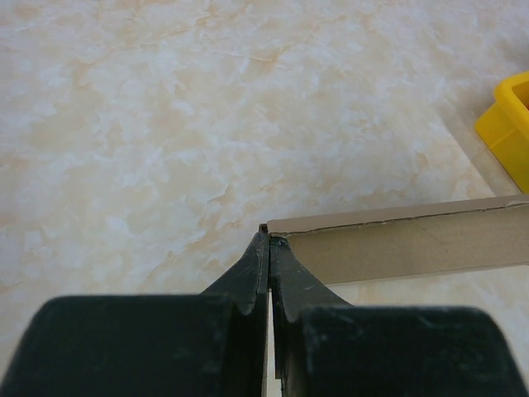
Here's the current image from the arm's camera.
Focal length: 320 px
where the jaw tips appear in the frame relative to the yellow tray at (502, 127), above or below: Below.
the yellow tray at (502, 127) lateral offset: Right by 24.2 centimetres.
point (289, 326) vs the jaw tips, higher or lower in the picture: Lower.
